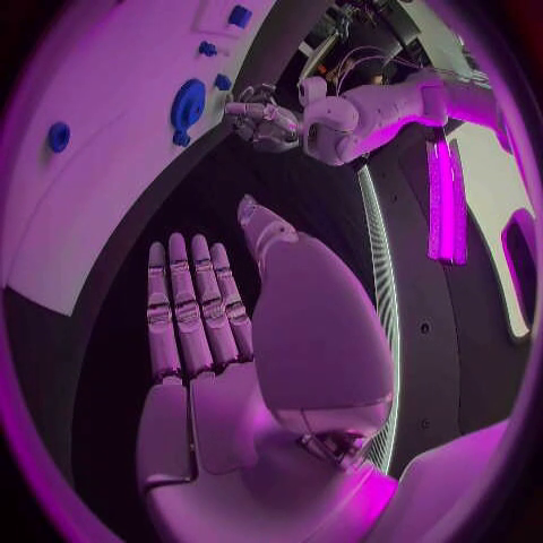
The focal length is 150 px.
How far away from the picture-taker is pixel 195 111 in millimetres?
145

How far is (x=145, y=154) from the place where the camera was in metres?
0.128

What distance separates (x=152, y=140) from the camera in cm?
12.5

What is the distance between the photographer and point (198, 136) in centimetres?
23.0

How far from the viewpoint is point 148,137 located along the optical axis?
11.6 cm

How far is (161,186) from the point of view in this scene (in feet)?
0.724

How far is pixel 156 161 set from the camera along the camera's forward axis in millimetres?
158

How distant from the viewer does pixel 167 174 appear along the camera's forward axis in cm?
22.2

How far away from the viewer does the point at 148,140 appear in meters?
0.120
